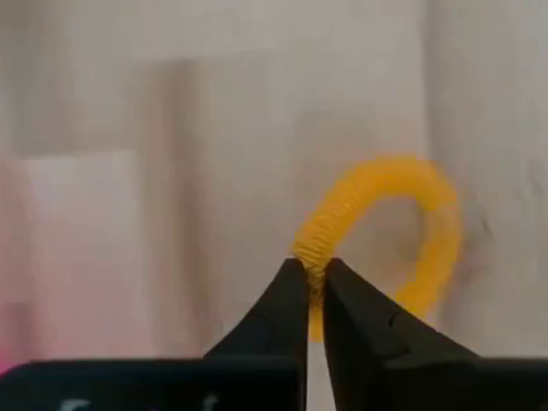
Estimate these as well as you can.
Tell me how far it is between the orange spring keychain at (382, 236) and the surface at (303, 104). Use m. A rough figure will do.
Around 0.05 meters.
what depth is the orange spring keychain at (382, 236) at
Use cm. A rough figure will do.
Maybe 13 centimeters.
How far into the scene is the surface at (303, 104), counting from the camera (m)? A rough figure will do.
About 0.13 meters.
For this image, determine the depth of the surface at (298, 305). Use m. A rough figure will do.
Its depth is about 0.08 meters.
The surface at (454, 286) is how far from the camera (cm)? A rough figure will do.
Depth: 13 centimeters.
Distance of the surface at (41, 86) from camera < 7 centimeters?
no
